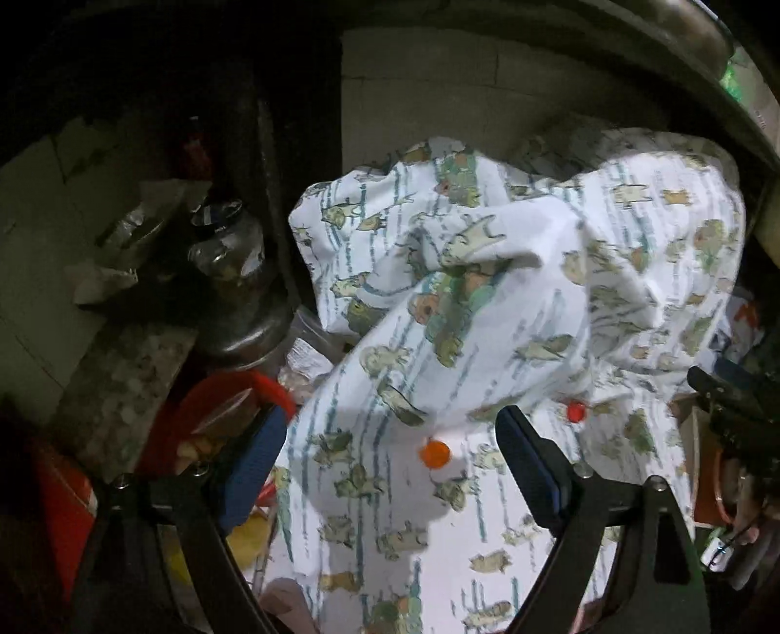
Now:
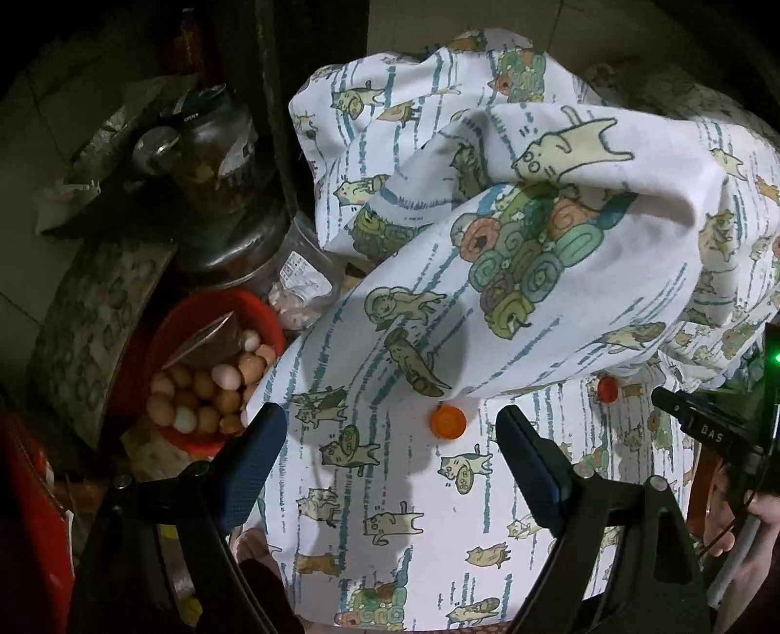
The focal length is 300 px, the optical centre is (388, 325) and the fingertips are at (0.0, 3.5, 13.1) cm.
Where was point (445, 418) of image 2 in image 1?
[433, 451]
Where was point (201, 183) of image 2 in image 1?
[226, 281]
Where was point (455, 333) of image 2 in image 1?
[421, 373]
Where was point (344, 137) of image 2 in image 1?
[334, 244]
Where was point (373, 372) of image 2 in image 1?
[371, 416]
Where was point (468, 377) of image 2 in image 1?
[436, 402]
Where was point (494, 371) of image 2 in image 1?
[451, 393]
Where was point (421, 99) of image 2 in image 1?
[386, 210]
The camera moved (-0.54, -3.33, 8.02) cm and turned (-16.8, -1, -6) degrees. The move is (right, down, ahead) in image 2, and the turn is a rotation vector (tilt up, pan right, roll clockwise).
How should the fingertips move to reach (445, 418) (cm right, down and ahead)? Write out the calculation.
Same point in image 1: (433, 451)
Lens distortion: too large to triangulate
Depth by eye: about 25.6 cm
Right of the camera: about 5.1 cm
Down from the camera: about 8.3 cm
From the fingertips = (right, down, depth) - fingertips = (5.1, 8.3, 25.6) - (0.0, 3.5, 13.1) = (5.1, 4.8, 12.5) cm
Between the fingers? no
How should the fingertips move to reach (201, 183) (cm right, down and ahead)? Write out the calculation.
Same point in image 1: (226, 281)
Lens distortion: too large to triangulate
Depth by eye: about 21.9 cm
Right of the camera: about -17.7 cm
Down from the camera: about -13.4 cm
From the fingertips = (right, down, depth) - fingertips = (-17.7, -13.4, 21.9) - (0.0, 3.5, 13.1) = (-17.7, -16.9, 8.8) cm
Between the fingers? no
